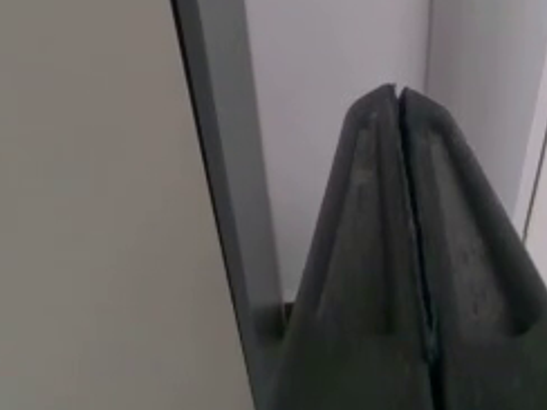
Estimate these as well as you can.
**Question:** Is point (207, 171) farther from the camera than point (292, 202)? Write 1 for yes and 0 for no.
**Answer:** 0

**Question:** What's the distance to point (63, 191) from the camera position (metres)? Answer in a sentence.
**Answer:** Point (63, 191) is at a depth of 0.444 m.

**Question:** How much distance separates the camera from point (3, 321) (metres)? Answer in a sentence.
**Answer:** The depth of point (3, 321) is 0.536 m.

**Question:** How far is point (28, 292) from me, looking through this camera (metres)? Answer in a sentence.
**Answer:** The distance between the lens and point (28, 292) is 0.514 m.

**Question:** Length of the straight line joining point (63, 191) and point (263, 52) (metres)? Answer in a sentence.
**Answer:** In the real scene, point (63, 191) and point (263, 52) are separated by 0.341 m, point to point.

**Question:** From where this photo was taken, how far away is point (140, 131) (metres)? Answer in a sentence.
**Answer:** From the lens, point (140, 131) is about 0.411 m away.

